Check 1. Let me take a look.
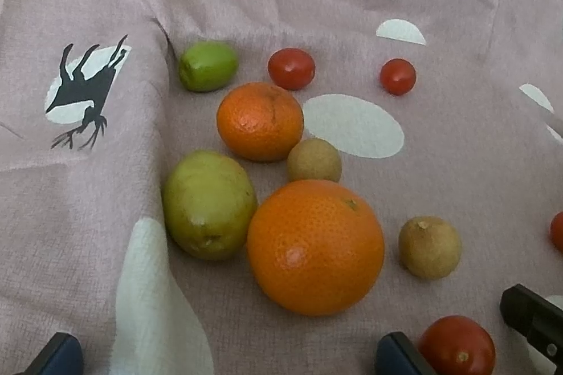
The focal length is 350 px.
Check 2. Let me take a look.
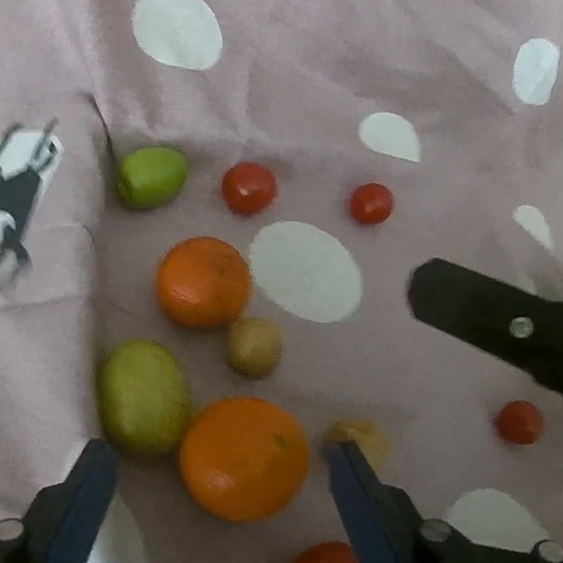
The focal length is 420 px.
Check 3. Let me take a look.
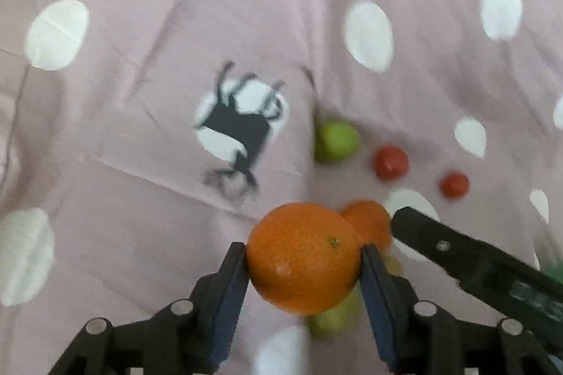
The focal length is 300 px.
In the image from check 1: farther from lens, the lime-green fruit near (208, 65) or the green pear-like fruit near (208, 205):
The lime-green fruit.
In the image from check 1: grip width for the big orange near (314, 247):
4.3 cm.
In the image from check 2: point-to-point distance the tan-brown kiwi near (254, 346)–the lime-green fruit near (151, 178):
10.4 cm.
